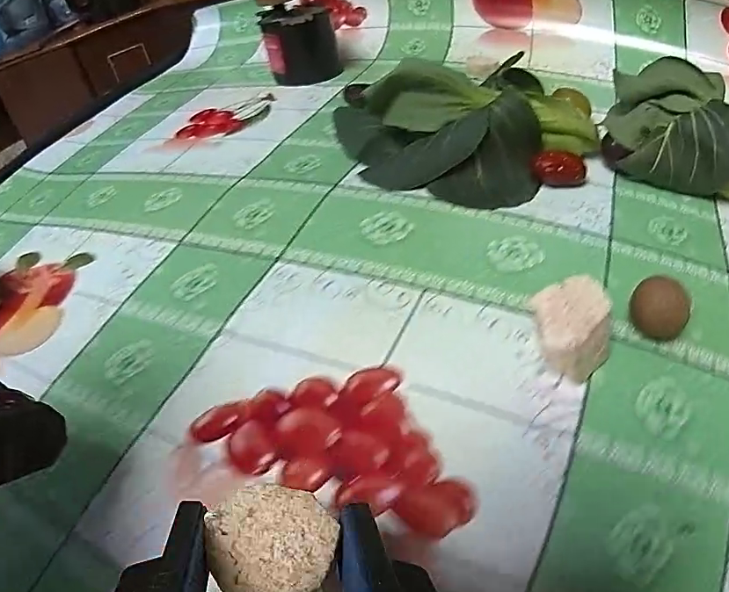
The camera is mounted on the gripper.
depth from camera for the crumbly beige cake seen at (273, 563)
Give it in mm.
100 mm
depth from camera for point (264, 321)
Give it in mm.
207 mm
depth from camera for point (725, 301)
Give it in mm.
191 mm
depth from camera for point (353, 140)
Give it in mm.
293 mm
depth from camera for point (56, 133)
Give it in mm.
417 mm
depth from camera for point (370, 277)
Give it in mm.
220 mm
